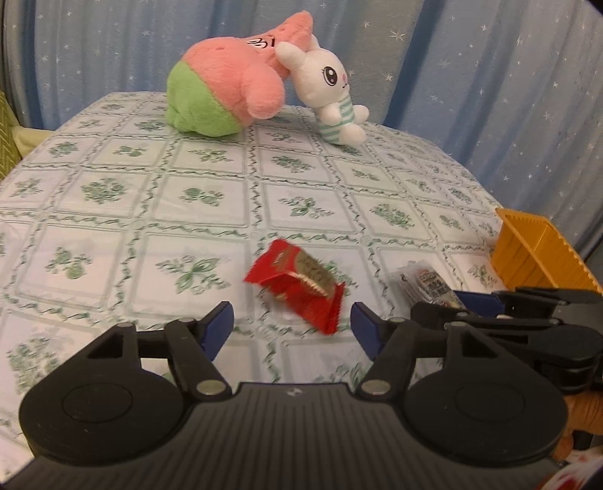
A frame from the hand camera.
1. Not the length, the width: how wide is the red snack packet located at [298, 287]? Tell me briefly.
For the red snack packet located at [298, 287], the width is 3.6 cm.
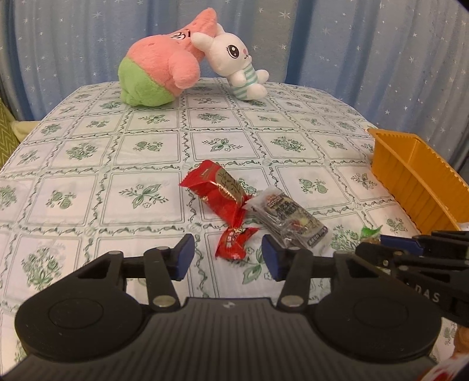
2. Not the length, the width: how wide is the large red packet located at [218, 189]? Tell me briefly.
For the large red packet located at [218, 189], the width is 3.4 cm.
